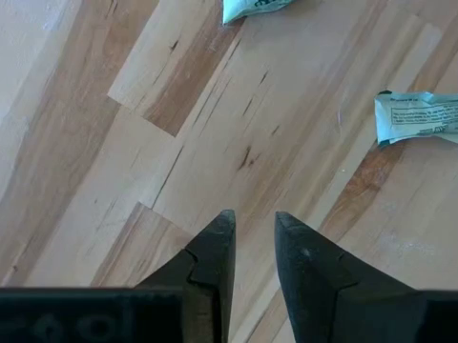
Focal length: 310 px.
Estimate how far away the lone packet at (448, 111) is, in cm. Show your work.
Physical size ~ 2.2 cm
Edge pixels: (448, 94), (450, 141)
Size in pixels = sqrt((450 - 448)**2 + (141 - 94)**2) = 47 px
Depth = focal length * physical size / size in pixels = 310 * 2.2 / 47 = 14.5 cm
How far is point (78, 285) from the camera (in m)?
0.178
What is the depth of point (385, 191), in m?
0.157
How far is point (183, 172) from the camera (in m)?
0.164
